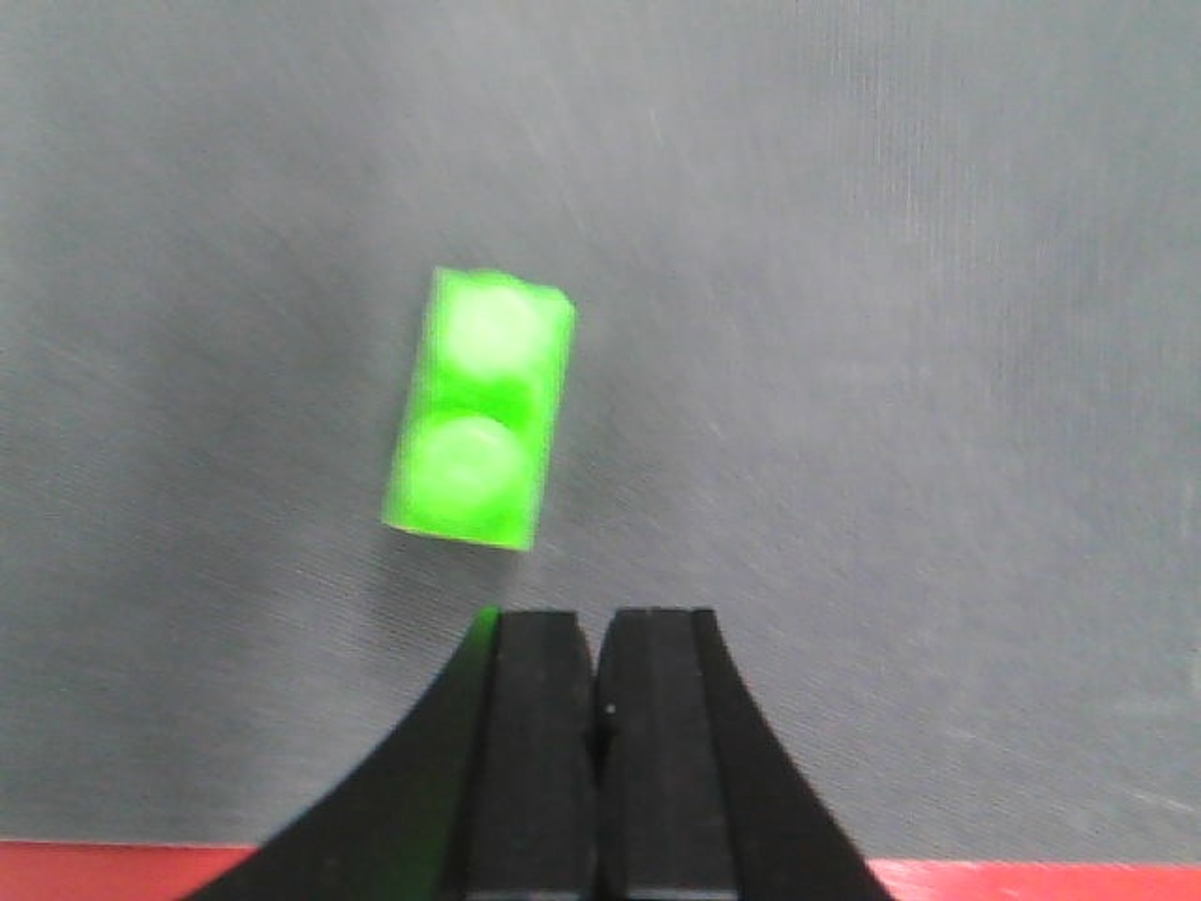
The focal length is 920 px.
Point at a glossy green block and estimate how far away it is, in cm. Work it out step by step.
Pixel: (473, 449)
Edge pixels: (456, 538), (504, 274)
Span in the image = √((504 − 456)² + (538 − 274)²) = 268 px
Real span ≈ 6.2 cm
Distance = focal length × real span ÷ span in the image = 920 × 6.2 ÷ 268 = 21.3 cm
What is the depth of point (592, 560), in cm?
25.9
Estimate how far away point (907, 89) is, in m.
0.276
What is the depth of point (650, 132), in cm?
27.2
